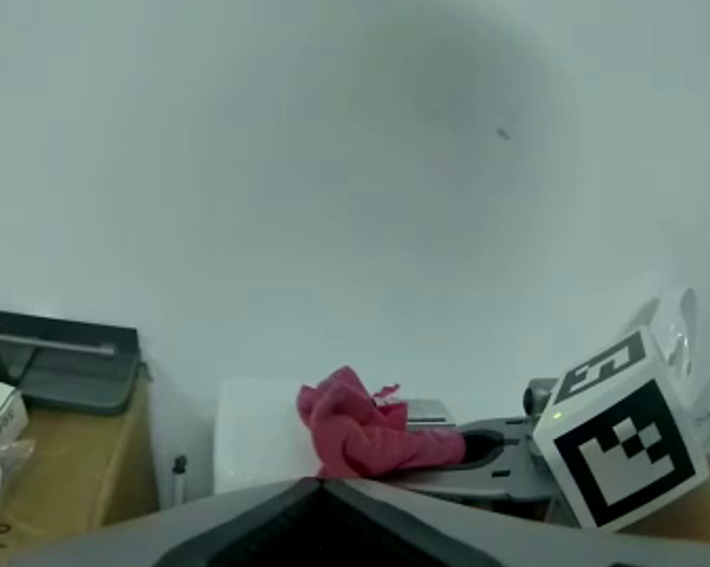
The point at (549, 332) is at a depth of 569 millimeters.
From the lens, the red cloth at (362, 431) is about 190 millimeters away.
Of the point at (240, 427) and the point at (106, 280), the camera is farther from the point at (106, 280).
